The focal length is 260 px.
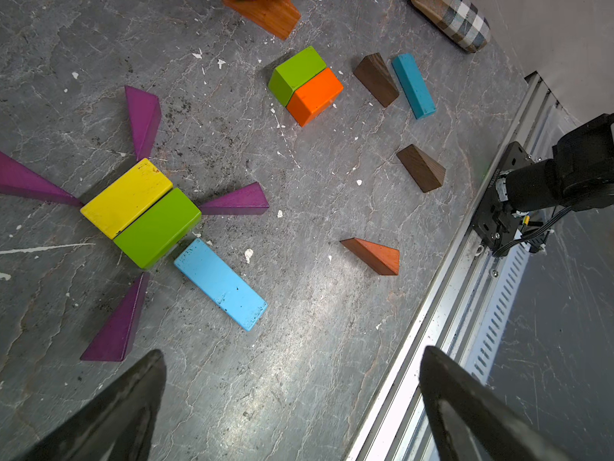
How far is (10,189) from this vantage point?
0.553 ft

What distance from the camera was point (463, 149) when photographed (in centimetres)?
41.1

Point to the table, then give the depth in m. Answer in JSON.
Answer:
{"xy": [45, 59], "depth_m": 0.203}

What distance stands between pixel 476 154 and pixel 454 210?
11.3cm

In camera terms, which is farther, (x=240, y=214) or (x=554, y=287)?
(x=554, y=287)

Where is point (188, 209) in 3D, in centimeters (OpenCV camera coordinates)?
(-9.8, -1.6, 20.5)

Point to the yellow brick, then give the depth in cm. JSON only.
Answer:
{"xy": [127, 197], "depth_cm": 18.9}

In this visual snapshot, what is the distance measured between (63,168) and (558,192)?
551 millimetres

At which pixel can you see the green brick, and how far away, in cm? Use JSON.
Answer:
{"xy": [157, 228], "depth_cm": 19.4}

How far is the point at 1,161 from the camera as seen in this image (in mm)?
161

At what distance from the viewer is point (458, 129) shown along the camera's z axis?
41.4 centimetres

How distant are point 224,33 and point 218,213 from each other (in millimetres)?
196

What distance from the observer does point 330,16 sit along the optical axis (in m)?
0.344

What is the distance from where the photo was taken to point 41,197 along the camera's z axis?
0.181 m

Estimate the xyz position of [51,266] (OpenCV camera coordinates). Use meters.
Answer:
(-0.196, 0.026, 0.186)

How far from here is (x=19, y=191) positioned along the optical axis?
0.564 feet

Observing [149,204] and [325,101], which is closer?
[149,204]

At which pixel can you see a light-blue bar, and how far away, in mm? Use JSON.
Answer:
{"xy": [220, 283], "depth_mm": 221}

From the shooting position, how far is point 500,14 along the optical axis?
0.517 metres

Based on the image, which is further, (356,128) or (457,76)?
(457,76)
